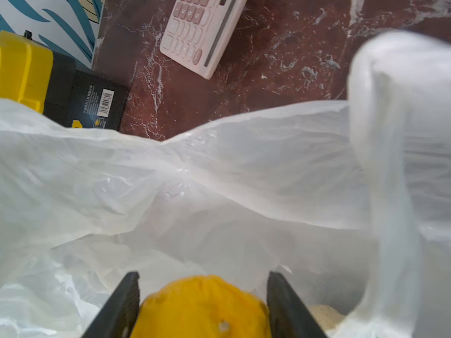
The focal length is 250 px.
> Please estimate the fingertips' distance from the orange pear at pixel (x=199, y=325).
16 mm
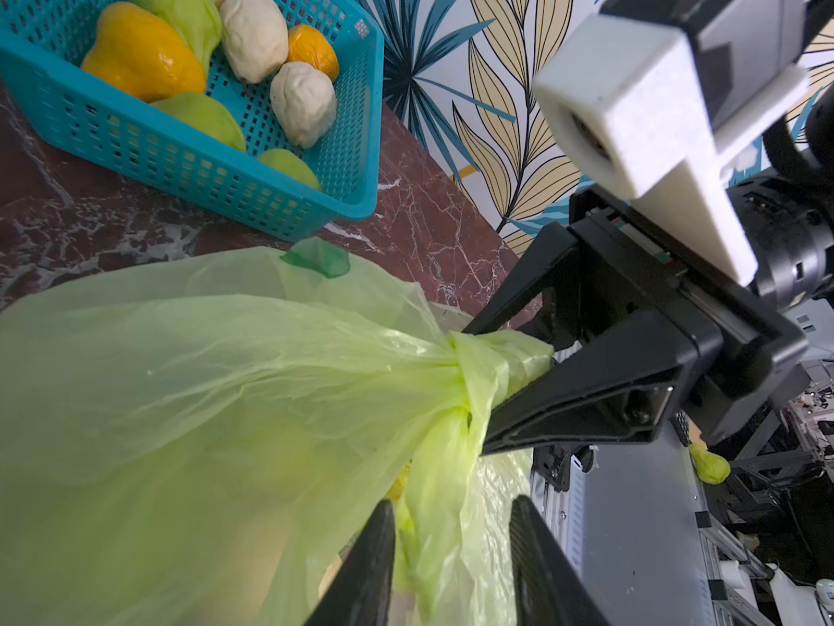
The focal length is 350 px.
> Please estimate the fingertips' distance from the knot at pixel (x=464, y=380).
42 mm
